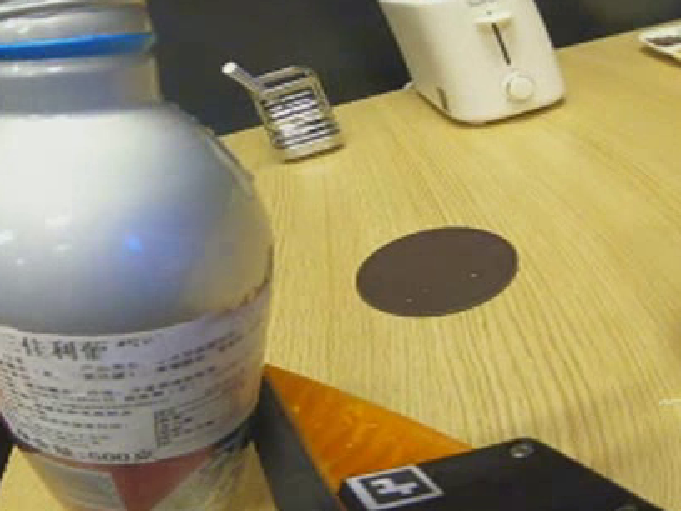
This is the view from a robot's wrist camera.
[request] What is the direct line distance between the spot at x=516, y=451 and the spot at x=32, y=276 in cm? No need to be exact.
[reply] 10
[request] the spot at x=464, y=419 further from lens than the bottle at x=104, y=263
Write 1 for yes and 0 for no.
[reply] 1
[request] How far apart are the spot at x=464, y=419 and the bottle at x=104, y=263 in real space, point to point in cm? No need to be exact.
[reply] 18
[request] Estimate depth: the spot at x=32, y=276. Measure in cm. No need to be exact.
[reply] 7
[request] How much distance separates the camera from the spot at x=229, y=229 in cm? No need to be exact.
[reply] 9
[request] Which has the larger distance to the camera, the spot at x=516, y=451 or the spot at x=69, y=343?
[reply] spot at x=516, y=451
[request] If you stretched a string from the spot at x=146, y=75 straight to the spot at x=229, y=229, how long would it be in cm? No need to be exact.
[reply] 3
[request] Estimate how far from the lens the spot at x=146, y=75 is. Measure in cm. No need to be exact.
[reply] 8
